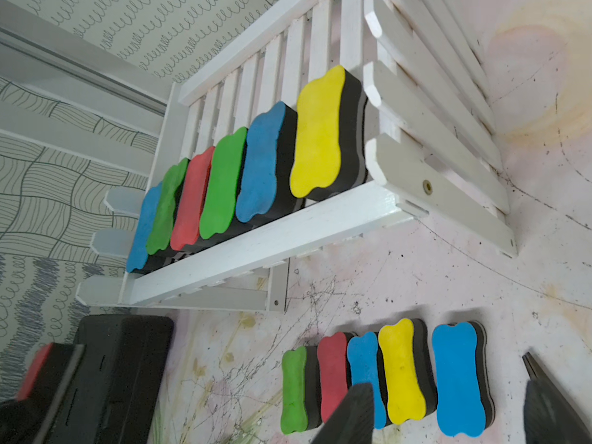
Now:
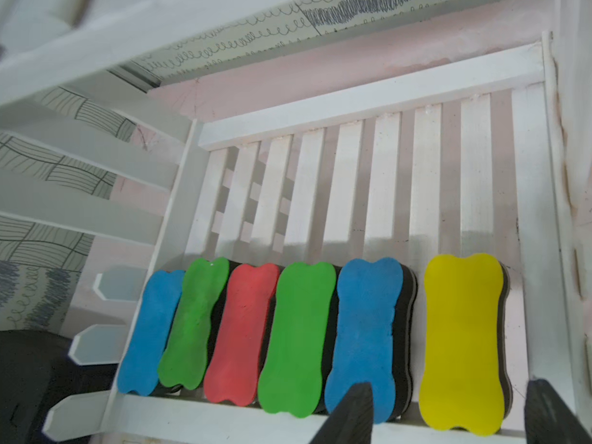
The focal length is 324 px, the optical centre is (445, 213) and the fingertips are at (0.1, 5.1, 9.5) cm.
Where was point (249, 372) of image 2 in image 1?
[194, 220]
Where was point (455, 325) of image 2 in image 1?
[312, 123]
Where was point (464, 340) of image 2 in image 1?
[317, 130]
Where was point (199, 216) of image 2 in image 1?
[182, 152]
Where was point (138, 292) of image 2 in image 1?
[139, 207]
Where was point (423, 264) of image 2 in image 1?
[299, 98]
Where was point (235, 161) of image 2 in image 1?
[204, 105]
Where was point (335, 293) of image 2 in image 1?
[245, 142]
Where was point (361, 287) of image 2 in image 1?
[261, 130]
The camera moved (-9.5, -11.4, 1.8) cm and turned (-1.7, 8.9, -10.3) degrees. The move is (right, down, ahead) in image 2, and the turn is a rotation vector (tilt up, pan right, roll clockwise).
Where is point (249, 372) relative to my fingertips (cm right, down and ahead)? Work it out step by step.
Same point in image 1: (194, 220)
Lens distortion: small
With the camera's turn undone = (194, 220) rotated by (1.7, -8.9, 10.3) degrees = (106, 154)
Shift in y = 154 - 372 = -218 px
Pixels from centre = 154 - 213 = -59 px
Depth = (focal length * move down - pixels from centre * move ahead) / shift = (324 * (-11.4) - (-59) * 1.8) / (-218) = (-3693.6 - (-106.2)) / (-218) = -3587.4 / (-218) = 16.5 cm
Right of the camera ≈ -10.0 cm
Down from the camera ≈ 7.5 cm
From the fingertips = (right, down, depth) - fingertips = (-10.0, 7.5, 16.5) - (0.1, 5.1, 9.5) = (-10.1, 2.4, 7.0) cm
Between the fingers? no
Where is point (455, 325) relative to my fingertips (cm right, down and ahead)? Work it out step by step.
Same point in image 1: (312, 123)
Lens distortion: small
With the camera's turn undone = (312, 123) rotated by (1.7, -8.9, 10.3) degrees = (269, 76)
Shift in y = 76 - 325 = -249 px
Pixels from centre = 76 - 213 = -137 px
Depth = (focal length * move down - pixels from centre * move ahead) / shift = (324 * (-11.4) - (-137) * 1.8) / (-249) = (-3693.6 - (-246.6)) / (-249) = -3447 / (-249) = 13.8 cm
Right of the camera ≈ 0.5 cm
Down from the camera ≈ 4.4 cm
From the fingertips = (right, down, depth) - fingertips = (0.5, 4.4, 13.8) - (0.1, 5.1, 9.5) = (0.4, -0.7, 4.3) cm
Between the fingers? no
